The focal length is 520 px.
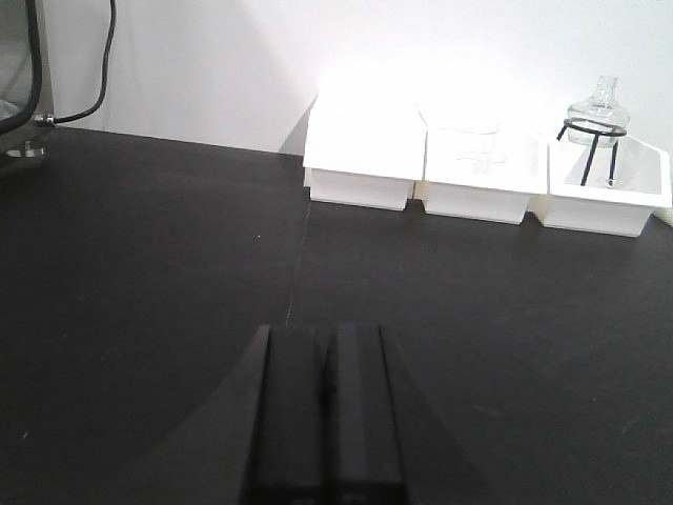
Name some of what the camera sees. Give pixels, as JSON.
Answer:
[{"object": "glass flask", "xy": [599, 110]}]

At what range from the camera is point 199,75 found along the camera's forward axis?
0.846 m

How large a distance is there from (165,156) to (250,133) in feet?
0.495

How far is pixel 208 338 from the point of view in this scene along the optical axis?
408 mm

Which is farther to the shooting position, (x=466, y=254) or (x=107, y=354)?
(x=466, y=254)

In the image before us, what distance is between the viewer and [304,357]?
101 mm

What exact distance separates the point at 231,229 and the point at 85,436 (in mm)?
311

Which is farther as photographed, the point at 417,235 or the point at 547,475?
the point at 417,235

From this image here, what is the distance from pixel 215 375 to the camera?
371mm

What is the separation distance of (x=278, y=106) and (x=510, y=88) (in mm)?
376

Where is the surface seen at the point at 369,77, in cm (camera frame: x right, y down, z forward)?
(7.4, -24.5, 83.7)

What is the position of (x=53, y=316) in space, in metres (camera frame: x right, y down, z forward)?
(-0.212, 0.068, 0.413)

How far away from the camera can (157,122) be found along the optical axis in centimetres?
88.2

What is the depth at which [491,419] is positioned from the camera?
0.360 m

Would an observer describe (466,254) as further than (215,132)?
No

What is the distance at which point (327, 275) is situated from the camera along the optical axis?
52.1 centimetres

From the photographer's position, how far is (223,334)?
1.359ft

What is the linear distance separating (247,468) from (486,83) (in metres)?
0.855
